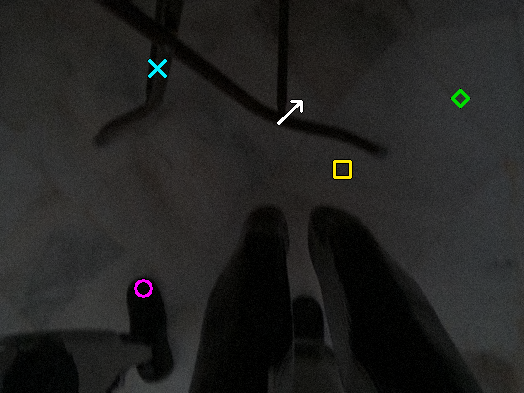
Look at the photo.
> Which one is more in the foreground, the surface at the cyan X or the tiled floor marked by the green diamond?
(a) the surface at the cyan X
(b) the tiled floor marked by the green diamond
(a)
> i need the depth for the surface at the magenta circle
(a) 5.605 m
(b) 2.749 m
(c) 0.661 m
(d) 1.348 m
(c)
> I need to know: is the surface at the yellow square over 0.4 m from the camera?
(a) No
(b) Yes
(b)
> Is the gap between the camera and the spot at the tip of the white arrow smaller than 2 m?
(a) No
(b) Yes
(b)
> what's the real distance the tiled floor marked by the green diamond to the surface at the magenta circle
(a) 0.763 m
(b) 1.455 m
(a)
